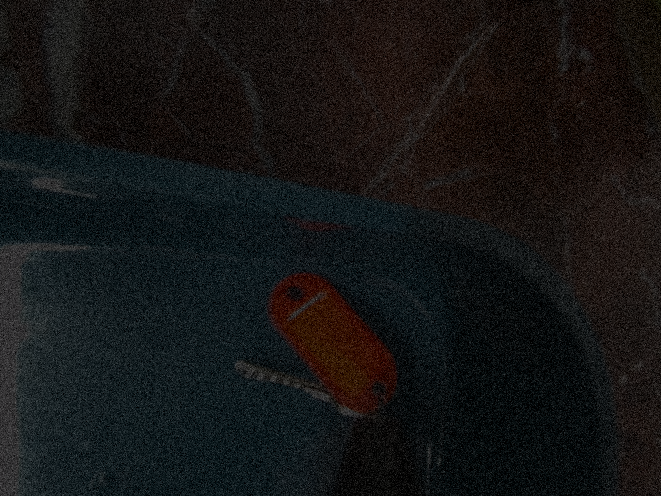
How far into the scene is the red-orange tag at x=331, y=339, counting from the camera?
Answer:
About 0.118 m.
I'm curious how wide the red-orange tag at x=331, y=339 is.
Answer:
Looks like 0.022 m.
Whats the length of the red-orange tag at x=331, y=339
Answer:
It measures roughly 0.050 m.
